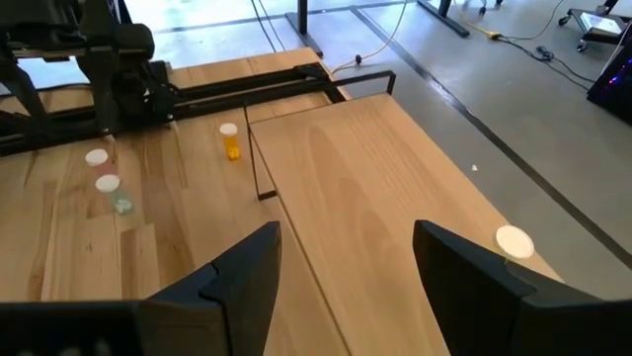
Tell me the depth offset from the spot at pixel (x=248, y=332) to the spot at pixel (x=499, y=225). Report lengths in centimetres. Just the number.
24
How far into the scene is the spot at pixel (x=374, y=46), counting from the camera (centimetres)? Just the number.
258
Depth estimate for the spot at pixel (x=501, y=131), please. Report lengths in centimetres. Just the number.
199
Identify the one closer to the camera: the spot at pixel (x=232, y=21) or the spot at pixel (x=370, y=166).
spot at pixel (x=370, y=166)
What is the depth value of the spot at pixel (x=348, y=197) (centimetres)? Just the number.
33
